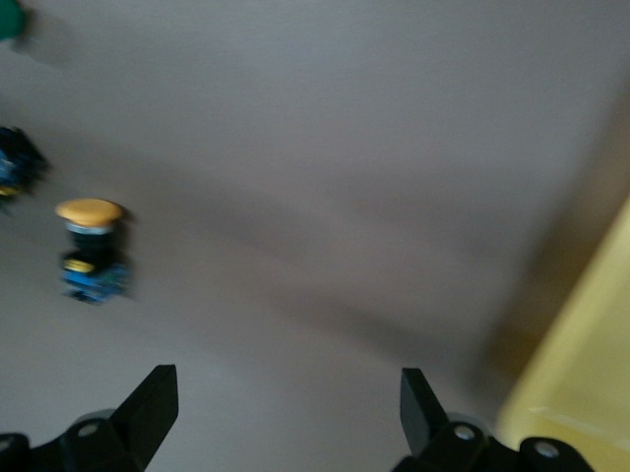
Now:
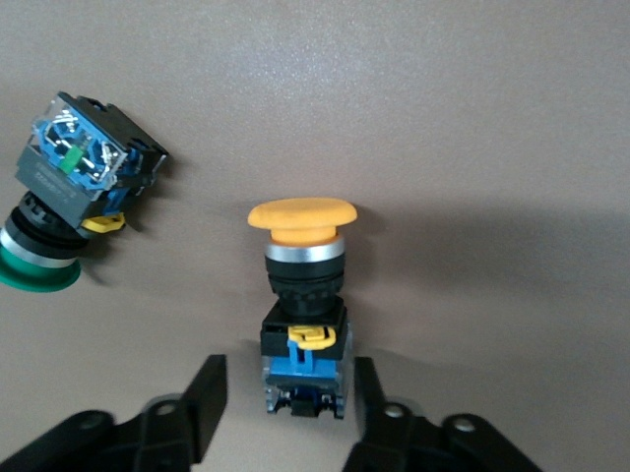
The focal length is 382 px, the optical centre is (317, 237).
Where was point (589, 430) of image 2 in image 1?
[225, 339]
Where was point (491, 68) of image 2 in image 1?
[180, 162]
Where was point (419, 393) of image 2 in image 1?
[155, 306]
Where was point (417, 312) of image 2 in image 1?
[153, 266]
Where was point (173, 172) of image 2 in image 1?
[45, 170]
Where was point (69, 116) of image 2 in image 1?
out of view
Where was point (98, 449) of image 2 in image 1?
on the gripper
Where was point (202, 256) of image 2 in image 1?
[58, 215]
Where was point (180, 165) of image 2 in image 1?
[49, 168]
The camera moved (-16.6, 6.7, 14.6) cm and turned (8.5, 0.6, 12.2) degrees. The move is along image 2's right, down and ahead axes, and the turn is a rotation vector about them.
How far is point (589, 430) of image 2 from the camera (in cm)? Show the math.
Same point in image 1: (225, 339)
Lens distortion: small
Corrected for the turn = (225, 339) rotated by (-8.5, -0.6, -12.2) degrees = (247, 422)
Shift in x = 247 - 589 = -342 px
Pixels from centre = 247 - 317 = -70 px
Depth = (focal length · move right - pixels from centre · move ahead) / shift = (382 · (-16.6) - (-70) · 14.6) / (-342) = (-6341.2 - (-1022)) / (-342) = -5319.2 / (-342) = 15.6 cm
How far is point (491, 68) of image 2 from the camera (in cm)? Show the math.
Same point in image 1: (180, 162)
Lens distortion: small
Corrected for the turn = (180, 162) rotated by (-8.5, -0.6, -12.2) degrees = (170, 250)
Shift in x = 170 - 491 = -321 px
Pixels from centre = 170 - 317 = -147 px
Depth = (focal length · move right - pixels from centre · move ahead) / shift = (382 · (-16.6) - (-147) · 14.6) / (-321) = (-6341.2 - (-2146.2)) / (-321) = -4195 / (-321) = 13.1 cm
